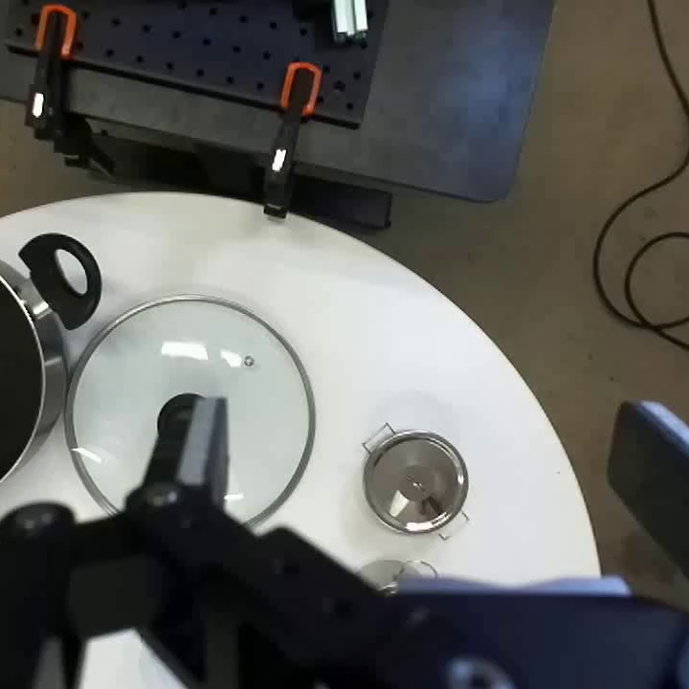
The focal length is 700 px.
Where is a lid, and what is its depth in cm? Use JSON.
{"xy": [413, 465], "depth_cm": 64.8}
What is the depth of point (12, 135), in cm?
138.3
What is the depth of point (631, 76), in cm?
142.7
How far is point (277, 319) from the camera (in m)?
0.704
